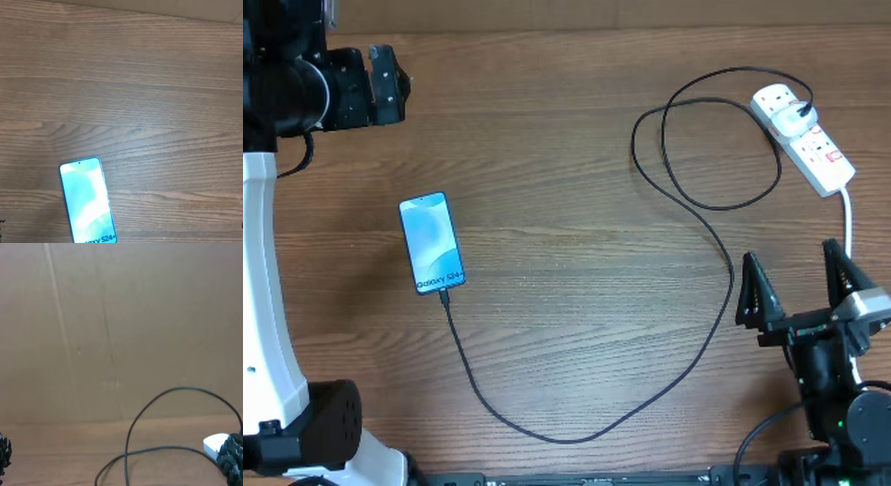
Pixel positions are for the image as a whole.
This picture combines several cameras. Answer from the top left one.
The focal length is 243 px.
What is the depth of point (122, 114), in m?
0.474
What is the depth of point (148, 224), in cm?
44.3
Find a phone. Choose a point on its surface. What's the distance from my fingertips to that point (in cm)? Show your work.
Where the fingertips would meet: at (112, 219), depth ≈ 9.5 cm
Phone: at (88, 206), depth ≈ 42.7 cm
Forward = object depth − fingertip depth = 42.7 − 9.5 = 33.2 cm
Right of the fingertips ≈ -4.6 cm
Down from the fingertips ≈ 9.3 cm
Straight-line distance = √(forward² + right² + down²) = √(33.2² + (-4.6)² + 9.3²) = 34.8 cm
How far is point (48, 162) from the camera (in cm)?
43.8
